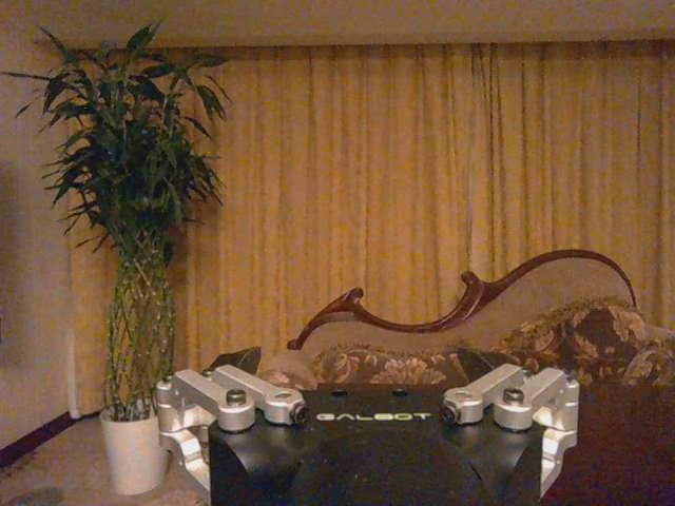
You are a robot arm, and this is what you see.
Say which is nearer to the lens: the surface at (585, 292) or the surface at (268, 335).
surface at (585, 292)

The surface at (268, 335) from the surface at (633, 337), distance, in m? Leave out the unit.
1.90

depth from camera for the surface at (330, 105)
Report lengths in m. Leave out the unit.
2.56

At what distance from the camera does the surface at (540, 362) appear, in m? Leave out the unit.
1.73

